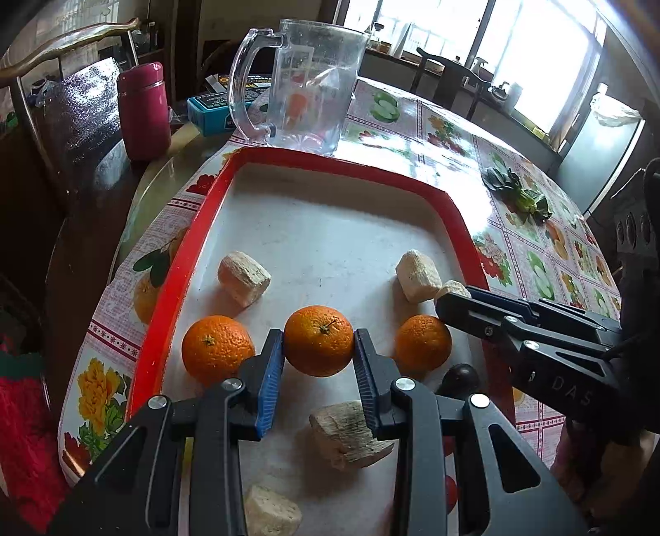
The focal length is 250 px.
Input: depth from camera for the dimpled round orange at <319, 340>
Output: Approximately 10.7 cm.
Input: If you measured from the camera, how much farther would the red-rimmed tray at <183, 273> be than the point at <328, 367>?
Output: Around 2.1 cm deeper.
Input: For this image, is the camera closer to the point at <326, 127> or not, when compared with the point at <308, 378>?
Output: No
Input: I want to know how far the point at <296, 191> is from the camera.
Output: That's 21.2 cm.
